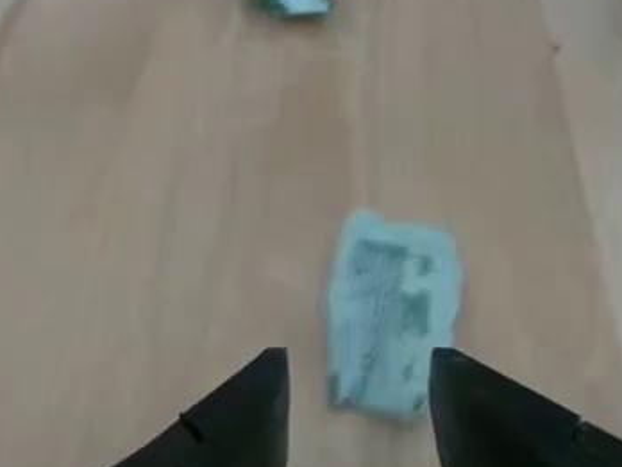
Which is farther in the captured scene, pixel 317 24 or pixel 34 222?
pixel 317 24

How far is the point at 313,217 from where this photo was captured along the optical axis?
162mm

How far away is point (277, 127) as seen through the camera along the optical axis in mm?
180

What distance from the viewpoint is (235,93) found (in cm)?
18.7

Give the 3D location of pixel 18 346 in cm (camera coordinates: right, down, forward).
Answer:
(-6.9, 2.6, 13.3)

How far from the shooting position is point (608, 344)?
14.7 cm

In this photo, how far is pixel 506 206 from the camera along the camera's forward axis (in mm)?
170

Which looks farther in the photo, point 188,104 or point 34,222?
point 188,104

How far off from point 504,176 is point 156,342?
0.11 m

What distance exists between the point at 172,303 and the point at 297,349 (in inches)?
1.31

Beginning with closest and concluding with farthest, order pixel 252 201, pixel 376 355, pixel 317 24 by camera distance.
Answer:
1. pixel 376 355
2. pixel 252 201
3. pixel 317 24

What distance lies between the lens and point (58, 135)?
17.1cm

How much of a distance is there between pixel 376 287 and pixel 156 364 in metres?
0.06

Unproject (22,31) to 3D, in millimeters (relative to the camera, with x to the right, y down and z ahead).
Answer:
(-97, -68, 196)

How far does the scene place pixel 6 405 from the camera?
0.409ft

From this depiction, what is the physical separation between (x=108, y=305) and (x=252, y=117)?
2.93 inches

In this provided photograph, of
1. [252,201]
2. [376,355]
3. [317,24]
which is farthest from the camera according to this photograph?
[317,24]

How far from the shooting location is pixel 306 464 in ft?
0.41

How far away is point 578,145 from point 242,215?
4.31 inches

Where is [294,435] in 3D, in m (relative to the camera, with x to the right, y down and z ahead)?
(-0.004, 0.045, 0.127)

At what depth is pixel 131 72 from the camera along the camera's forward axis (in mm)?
188

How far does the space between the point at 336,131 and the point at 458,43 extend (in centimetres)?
6.4
